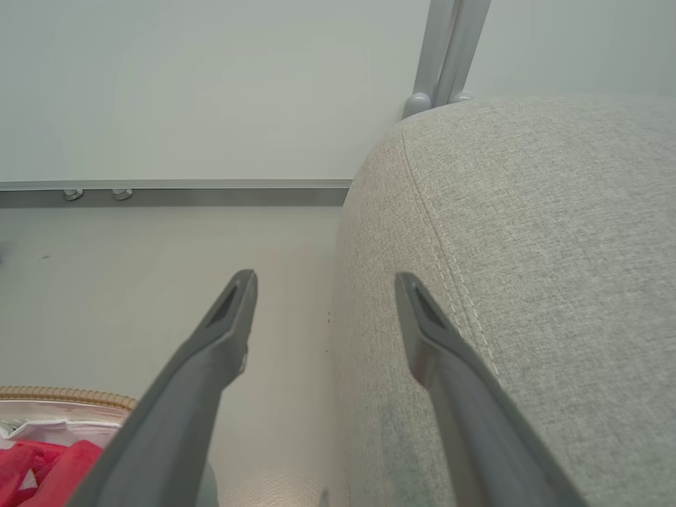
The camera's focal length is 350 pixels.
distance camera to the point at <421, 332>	0.08 metres
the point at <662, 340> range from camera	0.13 metres
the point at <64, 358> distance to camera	0.45 metres
